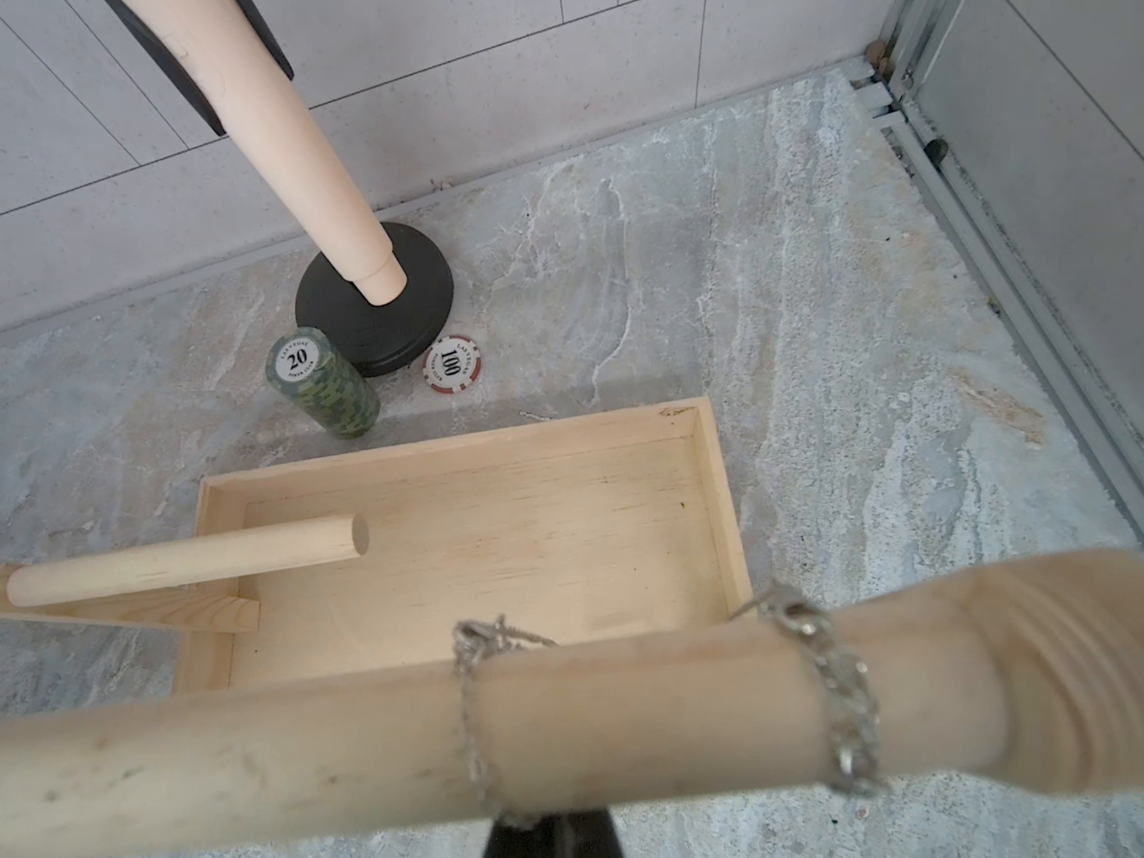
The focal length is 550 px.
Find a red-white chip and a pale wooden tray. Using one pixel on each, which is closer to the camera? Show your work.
Red-white chip: pixel (454, 365), depth ≈ 37.4 cm
Pale wooden tray: pixel (548, 521), depth ≈ 32.8 cm
Depths: 32.8 < 37.4
Closer: pale wooden tray
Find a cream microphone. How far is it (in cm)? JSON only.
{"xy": [257, 78], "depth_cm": 21.3}
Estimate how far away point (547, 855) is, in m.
0.065
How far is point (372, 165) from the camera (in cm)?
42.1
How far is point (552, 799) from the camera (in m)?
0.070
